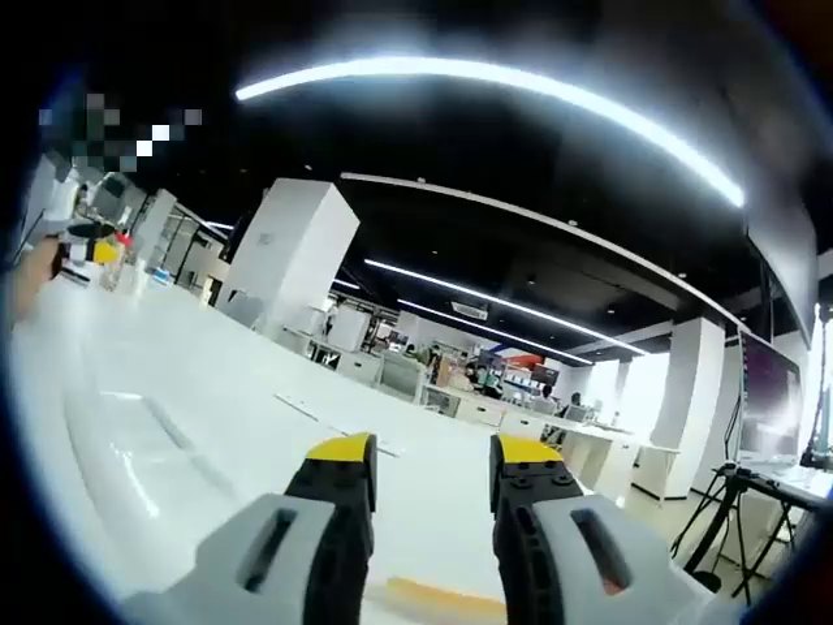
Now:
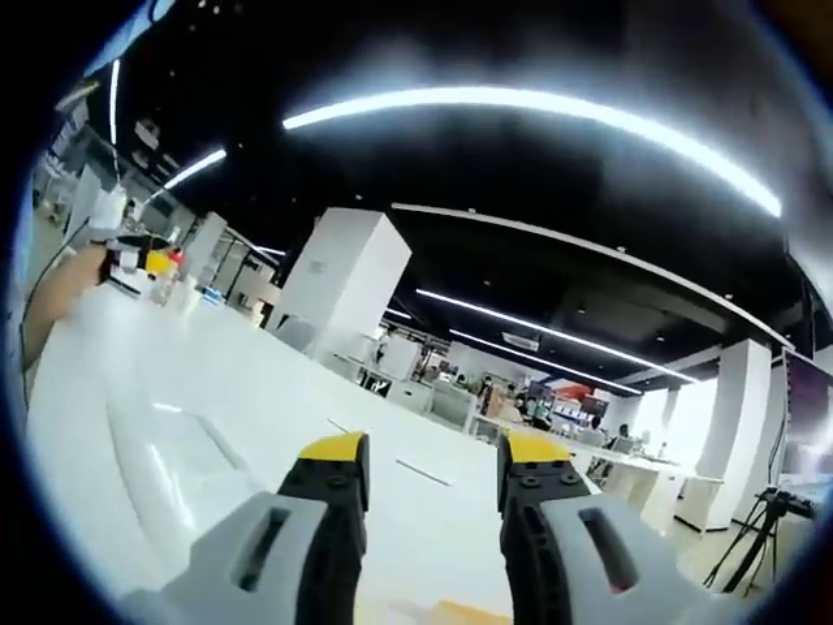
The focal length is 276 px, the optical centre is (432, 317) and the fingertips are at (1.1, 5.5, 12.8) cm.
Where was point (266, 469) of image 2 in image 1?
[215, 449]
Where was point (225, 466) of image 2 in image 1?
[171, 447]
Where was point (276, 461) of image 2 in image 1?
[228, 440]
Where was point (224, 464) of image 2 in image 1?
[170, 444]
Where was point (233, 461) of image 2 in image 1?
[179, 441]
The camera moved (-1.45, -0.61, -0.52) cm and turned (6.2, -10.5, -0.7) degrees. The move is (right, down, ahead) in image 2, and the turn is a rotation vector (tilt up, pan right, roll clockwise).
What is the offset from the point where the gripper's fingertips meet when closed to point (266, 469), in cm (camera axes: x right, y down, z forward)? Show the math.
In image 1: (215, 449)
Lens distortion: too large to triangulate
Depth: about 22.9 cm
Right of the camera: about -18.4 cm
Down from the camera: about 16.9 cm
From the fingertips = (right, down, depth) - fingertips = (-18.4, 16.9, 22.9) - (1.1, 5.5, 12.8) = (-19.5, 11.4, 10.1) cm
If I closed now, would that point be between the fingertips? no
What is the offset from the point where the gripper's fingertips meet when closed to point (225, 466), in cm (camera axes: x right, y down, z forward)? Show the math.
In image 1: (171, 447)
Lens distortion: too large to triangulate
Depth: about 18.6 cm
Right of the camera: about -20.7 cm
Down from the camera: about 15.0 cm
From the fingertips = (right, down, depth) - fingertips = (-20.7, 15.0, 18.6) - (1.1, 5.5, 12.8) = (-21.8, 9.5, 5.8) cm
If I closed now, would that point be between the fingertips? no
